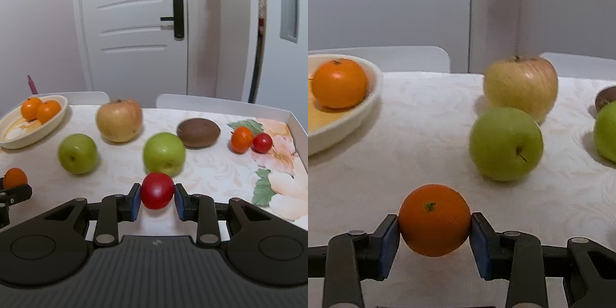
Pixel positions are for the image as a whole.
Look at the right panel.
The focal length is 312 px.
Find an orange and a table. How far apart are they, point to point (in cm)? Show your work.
Orange: pixel (435, 219), depth ~ 13.5 cm
Table: pixel (339, 196), depth ~ 21.9 cm
Gap across the image ~ 7.0 cm
Depth gap = 21.9 - 13.5 = 8.4 cm
Distance = sqrt(gap across the image**2 + depth gap**2) = sqrt(7.0**2 + 8.4**2) = 10.9 cm
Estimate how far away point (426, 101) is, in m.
0.33
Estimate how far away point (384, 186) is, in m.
0.23
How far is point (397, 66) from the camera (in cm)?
37.4
